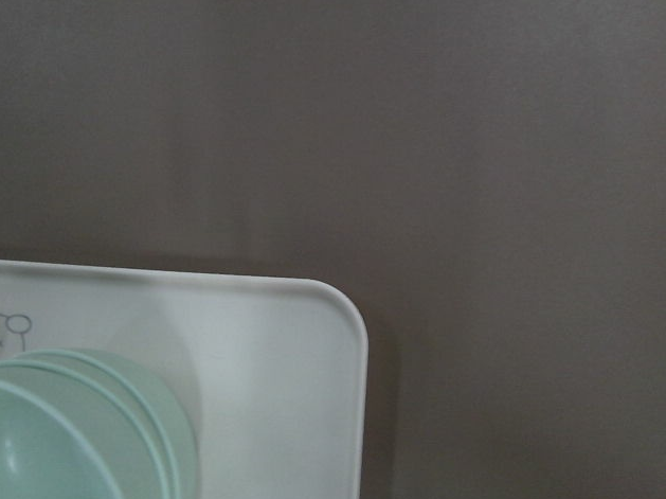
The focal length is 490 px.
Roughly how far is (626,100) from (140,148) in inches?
10.39

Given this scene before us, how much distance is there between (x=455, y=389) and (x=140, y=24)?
0.905 ft

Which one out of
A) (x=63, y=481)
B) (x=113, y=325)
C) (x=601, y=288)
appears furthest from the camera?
(x=113, y=325)

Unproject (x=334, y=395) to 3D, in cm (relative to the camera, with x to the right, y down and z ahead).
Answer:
(0.1, 8.0, 26.9)

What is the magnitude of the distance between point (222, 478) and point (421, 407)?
12.4cm

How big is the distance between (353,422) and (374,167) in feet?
0.454

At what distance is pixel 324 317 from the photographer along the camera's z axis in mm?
269

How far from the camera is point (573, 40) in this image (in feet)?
0.787

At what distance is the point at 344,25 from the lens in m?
0.265

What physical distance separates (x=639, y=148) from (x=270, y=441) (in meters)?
0.245

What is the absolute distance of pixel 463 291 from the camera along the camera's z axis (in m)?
0.255

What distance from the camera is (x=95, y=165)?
0.300 m

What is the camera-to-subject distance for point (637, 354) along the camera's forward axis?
0.778 ft

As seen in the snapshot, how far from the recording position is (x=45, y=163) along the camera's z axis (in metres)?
0.308

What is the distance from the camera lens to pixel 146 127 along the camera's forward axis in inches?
11.50

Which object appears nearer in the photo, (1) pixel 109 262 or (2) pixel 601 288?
(2) pixel 601 288

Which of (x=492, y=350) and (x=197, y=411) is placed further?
(x=197, y=411)

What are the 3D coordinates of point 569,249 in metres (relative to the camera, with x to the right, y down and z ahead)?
(0.118, 0.000, 0.243)

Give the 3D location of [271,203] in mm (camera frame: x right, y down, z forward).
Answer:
(-35, -26, 276)

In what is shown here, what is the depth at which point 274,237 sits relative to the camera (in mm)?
276

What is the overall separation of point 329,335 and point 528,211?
12.2 centimetres

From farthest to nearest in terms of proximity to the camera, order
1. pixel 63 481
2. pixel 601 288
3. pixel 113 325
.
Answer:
pixel 113 325
pixel 63 481
pixel 601 288
